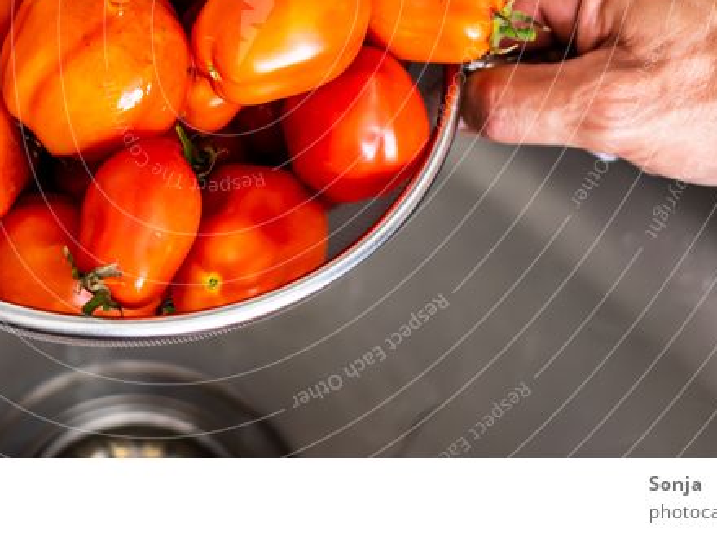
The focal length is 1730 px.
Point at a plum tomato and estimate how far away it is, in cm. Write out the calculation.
Location: (93, 62)
Endpoints: (7, 38), (186, 90)
Size in pixels = sqrt((186 - 7)**2 + (90 - 38)**2) = 186 px
Real size ~ 6.0 cm
Distance from the camera = focal length * real size / size in pixels = 1730 * 6.0 / 186 = 55.8 cm
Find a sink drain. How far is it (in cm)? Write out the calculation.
Location: (136, 418)
Endpoints: (8, 418), (269, 424)
Size in pixels = sqrt((269 - 8)**2 + (424 - 418)**2) = 261 px
Real size ~ 10.1 cm
Distance from the camera = focal length * real size / size in pixels = 1730 * 10.1 / 261 = 66.9 cm
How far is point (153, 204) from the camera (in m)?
0.554
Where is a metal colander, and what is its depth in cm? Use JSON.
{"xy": [70, 326], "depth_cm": 55.4}
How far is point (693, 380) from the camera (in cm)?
69.1
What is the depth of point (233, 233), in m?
0.581
